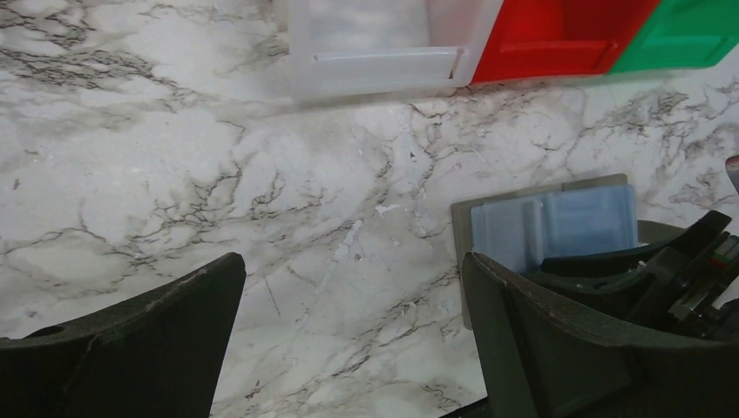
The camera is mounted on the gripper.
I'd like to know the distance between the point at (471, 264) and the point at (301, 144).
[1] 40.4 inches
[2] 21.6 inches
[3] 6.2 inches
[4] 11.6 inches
3
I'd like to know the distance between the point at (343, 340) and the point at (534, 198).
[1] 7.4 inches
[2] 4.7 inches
1
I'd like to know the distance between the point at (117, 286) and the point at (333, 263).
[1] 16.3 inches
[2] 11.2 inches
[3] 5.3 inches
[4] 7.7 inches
3
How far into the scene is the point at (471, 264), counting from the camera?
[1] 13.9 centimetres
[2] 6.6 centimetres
1
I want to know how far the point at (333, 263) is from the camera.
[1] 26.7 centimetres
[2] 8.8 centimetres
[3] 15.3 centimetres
1
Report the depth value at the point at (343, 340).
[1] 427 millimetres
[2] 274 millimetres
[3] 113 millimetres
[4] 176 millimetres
2
